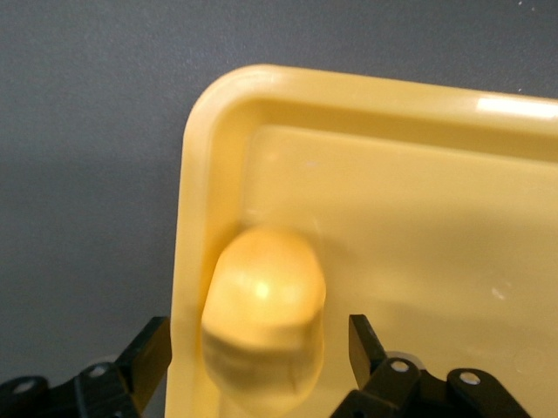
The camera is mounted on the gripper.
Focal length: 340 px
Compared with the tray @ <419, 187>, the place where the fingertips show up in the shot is lower.
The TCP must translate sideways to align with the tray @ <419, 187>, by 8.3 centimetres right.
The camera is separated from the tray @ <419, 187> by 17.6 centimetres.
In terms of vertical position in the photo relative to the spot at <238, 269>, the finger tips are further down.
